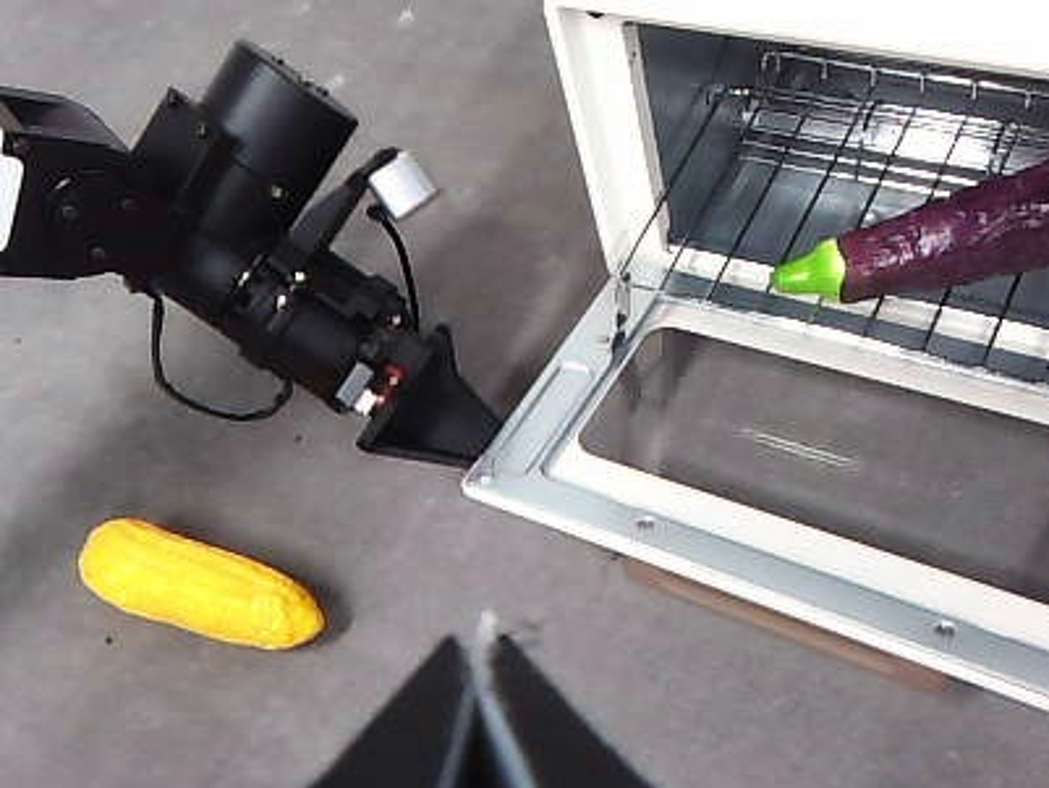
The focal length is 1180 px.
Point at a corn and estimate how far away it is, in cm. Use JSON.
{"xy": [166, 577], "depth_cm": 55.8}
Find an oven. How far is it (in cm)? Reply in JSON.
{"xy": [822, 22], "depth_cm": 41.9}
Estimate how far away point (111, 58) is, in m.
0.87
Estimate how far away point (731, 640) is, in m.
0.52
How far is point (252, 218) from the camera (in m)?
0.49
